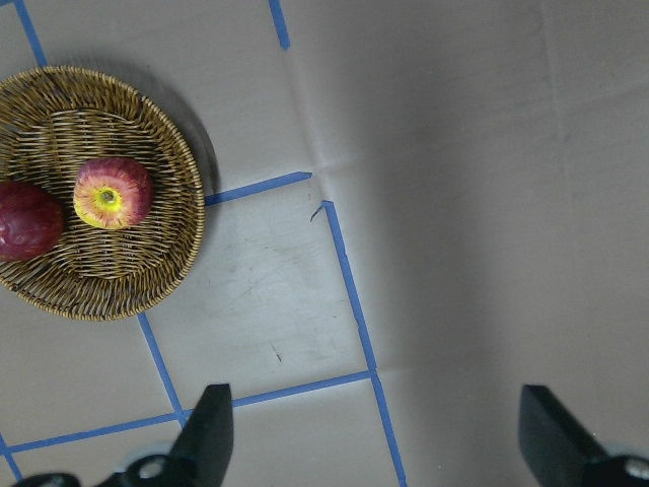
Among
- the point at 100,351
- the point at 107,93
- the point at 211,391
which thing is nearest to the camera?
the point at 211,391

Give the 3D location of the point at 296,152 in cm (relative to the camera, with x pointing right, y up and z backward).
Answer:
(-3.7, 9.2, -48.1)

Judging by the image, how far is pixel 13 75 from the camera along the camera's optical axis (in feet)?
1.412

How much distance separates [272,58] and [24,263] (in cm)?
33.9

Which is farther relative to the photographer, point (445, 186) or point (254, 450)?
point (254, 450)

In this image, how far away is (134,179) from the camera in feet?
1.419

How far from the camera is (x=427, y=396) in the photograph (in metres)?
0.549

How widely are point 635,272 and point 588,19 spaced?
26.0 centimetres

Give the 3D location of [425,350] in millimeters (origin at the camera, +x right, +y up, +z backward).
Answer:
(104, -121, -534)

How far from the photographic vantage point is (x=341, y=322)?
52.9cm

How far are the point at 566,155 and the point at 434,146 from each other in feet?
0.429

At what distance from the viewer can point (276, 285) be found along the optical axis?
1.707 feet

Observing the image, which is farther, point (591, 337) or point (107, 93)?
point (591, 337)

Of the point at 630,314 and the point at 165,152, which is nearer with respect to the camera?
the point at 165,152

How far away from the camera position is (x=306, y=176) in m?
0.487

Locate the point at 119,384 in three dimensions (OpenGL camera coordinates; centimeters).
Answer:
(-25.4, -16.7, -56.1)

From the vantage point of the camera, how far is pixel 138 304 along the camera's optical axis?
1.615 ft

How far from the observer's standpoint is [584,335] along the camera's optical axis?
20.56 inches

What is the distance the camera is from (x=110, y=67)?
46.5cm

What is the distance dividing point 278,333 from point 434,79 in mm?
314

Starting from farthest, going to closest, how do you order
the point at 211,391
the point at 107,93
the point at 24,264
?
the point at 24,264
the point at 107,93
the point at 211,391

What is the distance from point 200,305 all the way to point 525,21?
0.438 meters

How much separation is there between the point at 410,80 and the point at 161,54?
0.794 feet
